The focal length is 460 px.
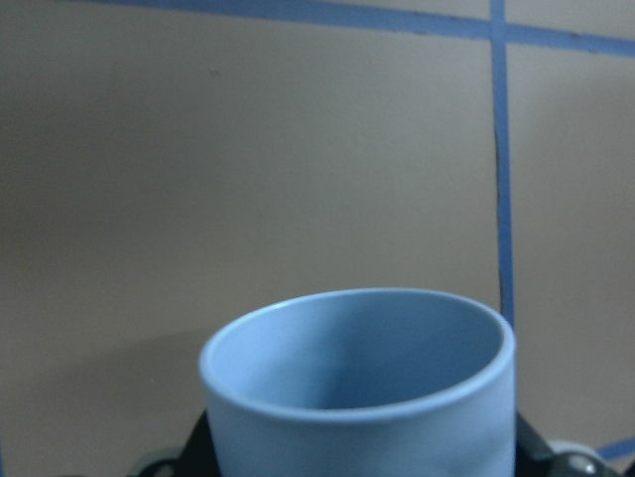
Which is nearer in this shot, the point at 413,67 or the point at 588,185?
the point at 413,67

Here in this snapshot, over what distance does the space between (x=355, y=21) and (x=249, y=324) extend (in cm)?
14.2

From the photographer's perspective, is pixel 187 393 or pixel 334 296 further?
pixel 187 393

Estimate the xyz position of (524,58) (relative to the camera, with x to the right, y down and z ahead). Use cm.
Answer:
(11.0, -9.8, 24.7)

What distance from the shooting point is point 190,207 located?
7.13 inches

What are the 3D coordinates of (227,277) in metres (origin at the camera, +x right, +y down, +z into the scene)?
(-0.037, 0.015, 0.189)

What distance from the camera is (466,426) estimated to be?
10.3 centimetres

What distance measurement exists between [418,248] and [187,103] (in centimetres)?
12.5

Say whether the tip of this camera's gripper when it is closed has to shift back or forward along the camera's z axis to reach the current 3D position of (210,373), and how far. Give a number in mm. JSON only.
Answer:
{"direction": "back", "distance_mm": 44}

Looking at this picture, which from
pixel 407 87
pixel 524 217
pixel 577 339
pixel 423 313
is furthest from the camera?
pixel 577 339

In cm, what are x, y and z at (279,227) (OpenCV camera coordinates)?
(-1.7, -0.6, 19.7)

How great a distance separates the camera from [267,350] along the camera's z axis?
14.6 cm

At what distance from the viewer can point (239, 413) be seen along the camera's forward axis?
9.7cm

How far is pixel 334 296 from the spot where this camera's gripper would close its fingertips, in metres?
0.039

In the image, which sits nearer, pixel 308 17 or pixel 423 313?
pixel 423 313

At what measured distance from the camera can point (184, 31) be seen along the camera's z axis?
0.175 metres

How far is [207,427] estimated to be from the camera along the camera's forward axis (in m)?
0.135

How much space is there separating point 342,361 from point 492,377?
0.167ft

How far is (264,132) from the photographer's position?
0.191 metres

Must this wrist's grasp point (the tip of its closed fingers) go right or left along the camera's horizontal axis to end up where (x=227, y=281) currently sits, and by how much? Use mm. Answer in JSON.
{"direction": "left", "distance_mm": 50}

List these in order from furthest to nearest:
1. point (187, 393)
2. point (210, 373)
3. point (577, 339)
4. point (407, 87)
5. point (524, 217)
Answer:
point (577, 339) → point (524, 217) → point (407, 87) → point (187, 393) → point (210, 373)

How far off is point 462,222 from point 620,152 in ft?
0.425

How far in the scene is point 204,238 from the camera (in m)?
0.184

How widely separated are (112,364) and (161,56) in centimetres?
11.7

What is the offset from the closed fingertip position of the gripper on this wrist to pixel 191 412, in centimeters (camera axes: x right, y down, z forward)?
(-6.4, 1.2, 2.6)

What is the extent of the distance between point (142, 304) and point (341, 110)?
11.7 cm

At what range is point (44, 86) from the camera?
0.519 ft
